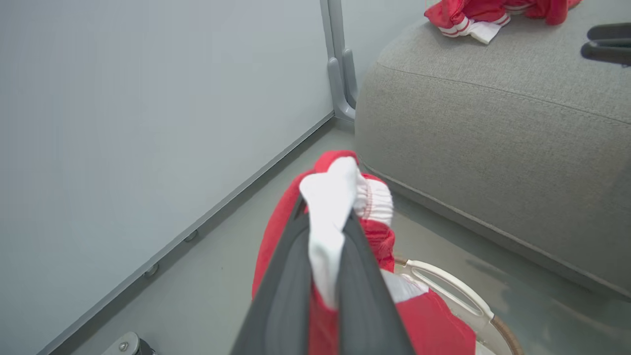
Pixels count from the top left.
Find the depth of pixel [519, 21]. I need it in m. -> 0.340 metres
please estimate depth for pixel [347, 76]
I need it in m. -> 0.750 metres
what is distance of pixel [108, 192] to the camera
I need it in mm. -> 400 millimetres
